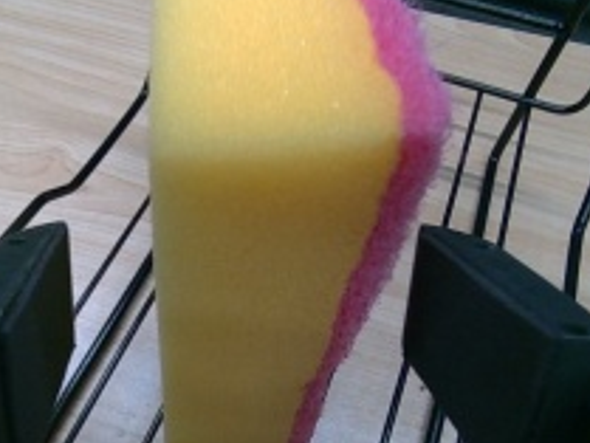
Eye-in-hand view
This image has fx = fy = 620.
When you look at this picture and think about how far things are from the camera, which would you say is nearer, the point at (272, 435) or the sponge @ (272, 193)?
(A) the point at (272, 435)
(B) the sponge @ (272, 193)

B

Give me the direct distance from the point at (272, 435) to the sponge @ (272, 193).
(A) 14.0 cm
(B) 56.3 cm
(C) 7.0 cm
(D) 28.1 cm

C

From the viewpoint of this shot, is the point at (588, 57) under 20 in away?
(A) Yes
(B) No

A

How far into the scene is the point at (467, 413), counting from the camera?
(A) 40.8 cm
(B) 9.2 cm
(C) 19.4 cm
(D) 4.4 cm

B

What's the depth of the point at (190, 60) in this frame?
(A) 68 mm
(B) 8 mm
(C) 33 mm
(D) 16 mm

A

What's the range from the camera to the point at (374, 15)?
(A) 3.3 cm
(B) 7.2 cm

B

